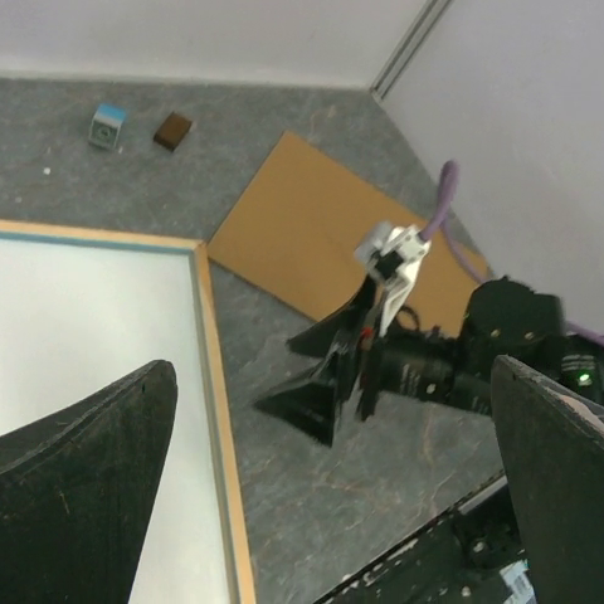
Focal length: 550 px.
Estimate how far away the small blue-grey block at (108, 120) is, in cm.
69.4
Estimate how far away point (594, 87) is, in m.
0.795
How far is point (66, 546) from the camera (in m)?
0.088
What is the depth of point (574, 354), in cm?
41.1
